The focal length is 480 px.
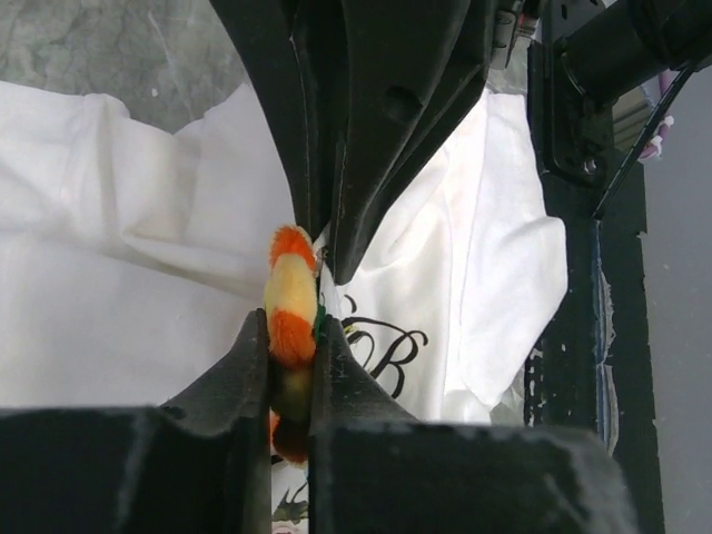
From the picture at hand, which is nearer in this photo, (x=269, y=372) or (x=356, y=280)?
(x=269, y=372)

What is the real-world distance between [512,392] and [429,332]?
0.087 metres

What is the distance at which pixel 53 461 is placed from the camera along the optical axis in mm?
30

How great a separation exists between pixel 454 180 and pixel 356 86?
0.196m

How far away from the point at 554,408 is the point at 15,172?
32.1 cm

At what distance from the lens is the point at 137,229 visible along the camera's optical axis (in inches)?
8.26

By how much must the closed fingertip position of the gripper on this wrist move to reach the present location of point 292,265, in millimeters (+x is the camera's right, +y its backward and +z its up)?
(1, 31, 19)

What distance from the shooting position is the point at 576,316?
340mm

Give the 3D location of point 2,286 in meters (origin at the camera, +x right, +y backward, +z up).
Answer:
(-0.140, -0.180, -0.008)

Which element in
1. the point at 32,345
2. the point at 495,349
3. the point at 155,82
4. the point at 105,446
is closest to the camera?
the point at 105,446

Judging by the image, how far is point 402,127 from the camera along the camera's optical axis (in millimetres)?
106

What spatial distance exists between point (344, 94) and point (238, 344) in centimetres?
6.3

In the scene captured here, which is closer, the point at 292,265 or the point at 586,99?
the point at 292,265

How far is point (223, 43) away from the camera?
10.27 inches

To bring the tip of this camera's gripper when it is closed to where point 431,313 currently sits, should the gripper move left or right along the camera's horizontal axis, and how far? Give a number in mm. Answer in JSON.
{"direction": "right", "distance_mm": 55}

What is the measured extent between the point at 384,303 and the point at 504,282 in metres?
0.092

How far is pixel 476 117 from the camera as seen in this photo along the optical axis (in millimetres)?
303

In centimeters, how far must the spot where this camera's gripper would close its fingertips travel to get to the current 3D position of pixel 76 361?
10.5

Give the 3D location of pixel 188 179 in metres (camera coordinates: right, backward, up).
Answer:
(-0.082, -0.231, 0.043)

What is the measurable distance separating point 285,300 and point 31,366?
0.133 m

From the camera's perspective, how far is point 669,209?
0.430 metres

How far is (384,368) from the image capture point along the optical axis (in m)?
0.254

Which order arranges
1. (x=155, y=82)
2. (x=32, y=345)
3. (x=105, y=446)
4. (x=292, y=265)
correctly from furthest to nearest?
(x=155, y=82) → (x=32, y=345) → (x=292, y=265) → (x=105, y=446)

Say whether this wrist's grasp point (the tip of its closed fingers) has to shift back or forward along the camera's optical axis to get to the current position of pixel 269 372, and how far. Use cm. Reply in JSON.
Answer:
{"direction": "back", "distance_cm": 5.3}

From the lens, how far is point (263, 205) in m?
0.241

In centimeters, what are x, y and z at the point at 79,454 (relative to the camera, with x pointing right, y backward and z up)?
(-1.9, -3.1, -1.3)
